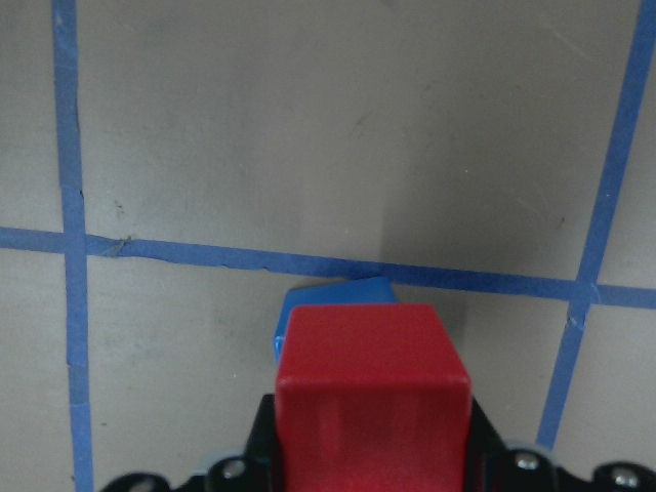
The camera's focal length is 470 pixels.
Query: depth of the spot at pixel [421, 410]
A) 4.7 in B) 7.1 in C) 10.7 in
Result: A
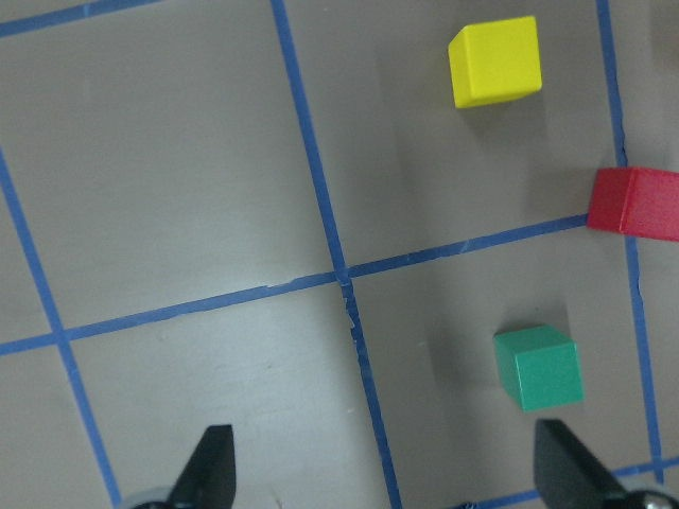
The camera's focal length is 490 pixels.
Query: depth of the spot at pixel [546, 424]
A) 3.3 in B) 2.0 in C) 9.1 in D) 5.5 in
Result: D
